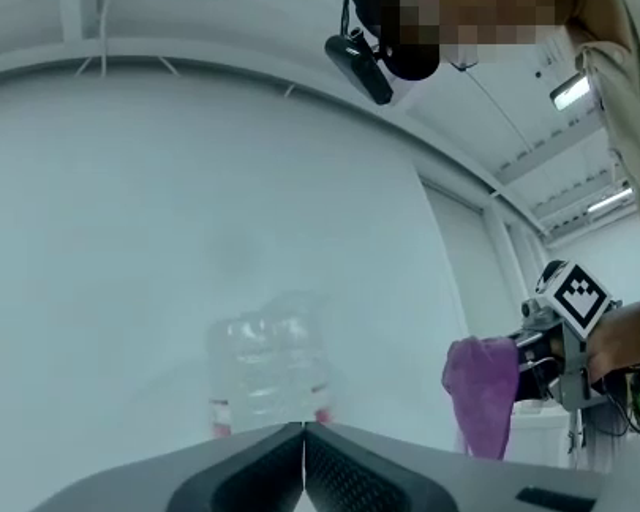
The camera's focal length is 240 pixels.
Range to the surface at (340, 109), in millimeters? Estimated at 1629 mm.
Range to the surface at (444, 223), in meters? Roughly 1.893 m.
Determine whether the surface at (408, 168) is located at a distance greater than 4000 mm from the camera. No
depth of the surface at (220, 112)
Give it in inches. Somewhere near 43.7 in.
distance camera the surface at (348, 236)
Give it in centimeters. Its depth is about 112.8 cm.
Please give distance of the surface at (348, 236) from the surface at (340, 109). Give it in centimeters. 107.7 cm
